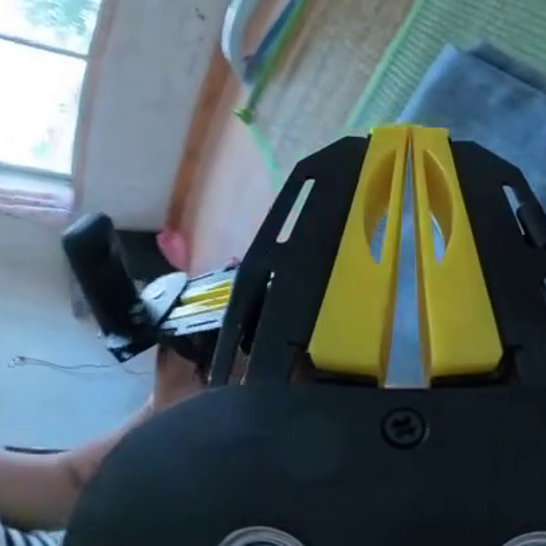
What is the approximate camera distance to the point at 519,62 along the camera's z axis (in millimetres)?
285

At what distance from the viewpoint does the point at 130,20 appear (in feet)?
10.10

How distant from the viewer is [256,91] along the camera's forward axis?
2.735 ft

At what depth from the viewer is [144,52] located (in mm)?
3349

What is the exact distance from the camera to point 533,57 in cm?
27.1

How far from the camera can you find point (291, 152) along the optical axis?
69.9 centimetres
